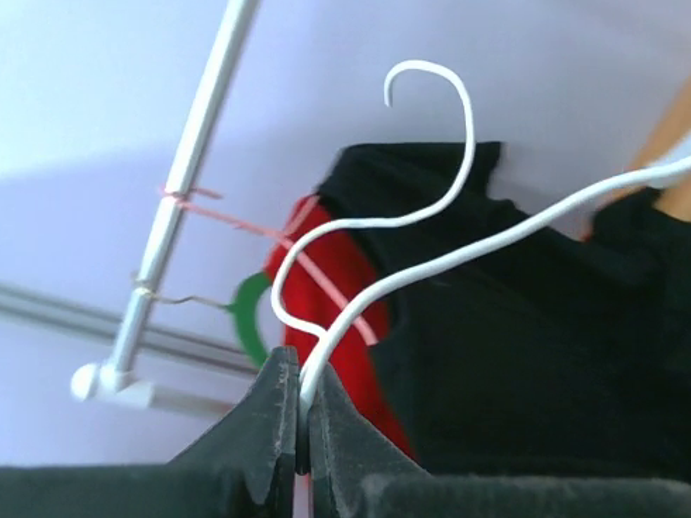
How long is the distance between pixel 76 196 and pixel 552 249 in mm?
523

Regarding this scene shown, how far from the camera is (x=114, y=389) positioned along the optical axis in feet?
1.585

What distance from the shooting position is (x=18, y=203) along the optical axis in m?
0.643

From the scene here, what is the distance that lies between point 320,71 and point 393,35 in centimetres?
8.5

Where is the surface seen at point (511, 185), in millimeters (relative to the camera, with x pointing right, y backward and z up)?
(204, -769, 90)

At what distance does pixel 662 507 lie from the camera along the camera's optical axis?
3.4cm

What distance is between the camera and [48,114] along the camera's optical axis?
61.1cm

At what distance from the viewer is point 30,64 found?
1.920 ft

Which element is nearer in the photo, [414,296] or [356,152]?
[414,296]

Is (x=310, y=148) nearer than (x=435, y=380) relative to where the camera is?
No

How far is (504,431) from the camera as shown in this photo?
1.390 feet

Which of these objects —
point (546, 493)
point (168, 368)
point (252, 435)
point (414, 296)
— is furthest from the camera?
point (168, 368)

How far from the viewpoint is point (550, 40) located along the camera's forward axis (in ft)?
2.269

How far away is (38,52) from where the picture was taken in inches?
22.94

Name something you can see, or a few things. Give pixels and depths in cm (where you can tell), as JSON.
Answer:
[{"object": "white wire", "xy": [545, 216]}, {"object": "black garment", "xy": [545, 349], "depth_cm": 56.8}]

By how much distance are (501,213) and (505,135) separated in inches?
4.15

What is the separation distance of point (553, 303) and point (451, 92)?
0.258 meters

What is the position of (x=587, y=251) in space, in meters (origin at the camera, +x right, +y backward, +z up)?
(0.259, -0.670, 0.008)
